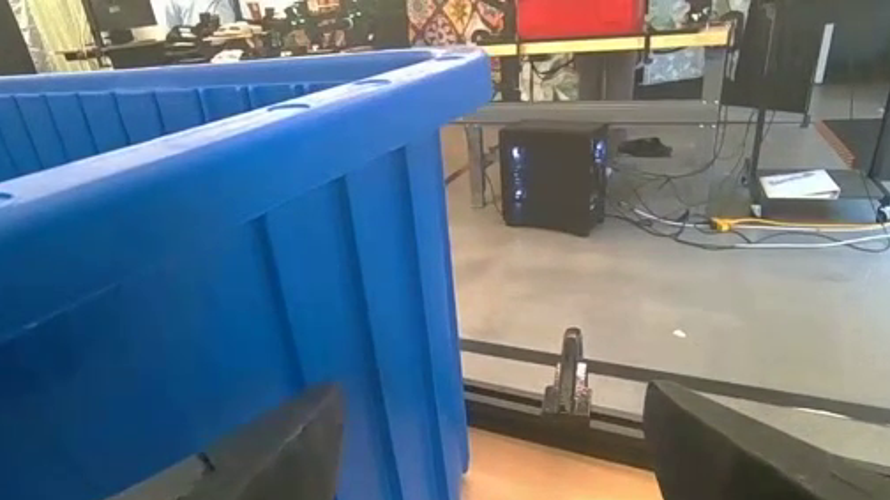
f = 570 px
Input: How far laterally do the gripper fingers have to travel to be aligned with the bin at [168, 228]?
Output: Left by 5.3 cm.
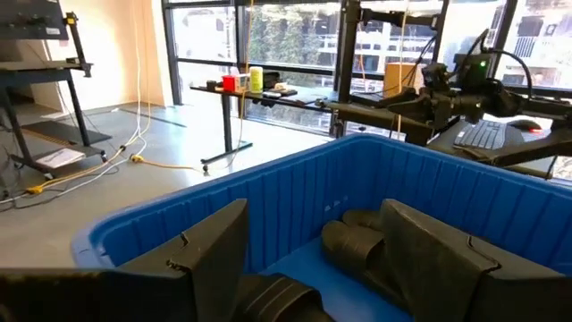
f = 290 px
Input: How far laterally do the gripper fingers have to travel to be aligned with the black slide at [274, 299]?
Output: Left by 3.0 cm.
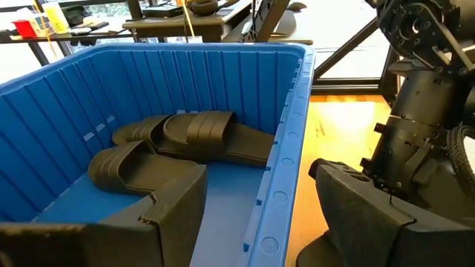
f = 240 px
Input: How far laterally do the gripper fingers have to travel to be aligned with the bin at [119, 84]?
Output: Left by 21.8 cm.
